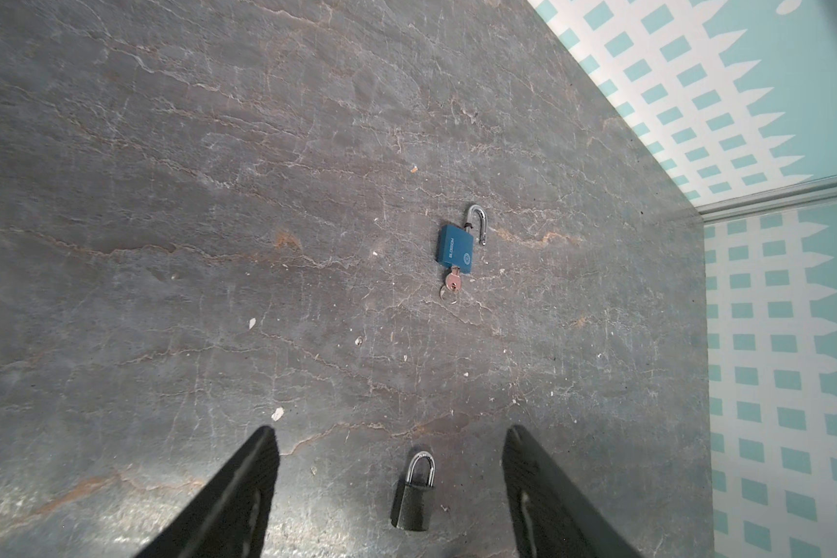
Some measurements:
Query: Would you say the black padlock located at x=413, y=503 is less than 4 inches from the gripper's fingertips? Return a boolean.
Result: False
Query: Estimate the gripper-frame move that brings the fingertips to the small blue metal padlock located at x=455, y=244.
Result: 2.6 inches right, 1.4 inches down, 8.5 inches forward
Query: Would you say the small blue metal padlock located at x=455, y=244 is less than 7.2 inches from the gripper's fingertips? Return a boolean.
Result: False
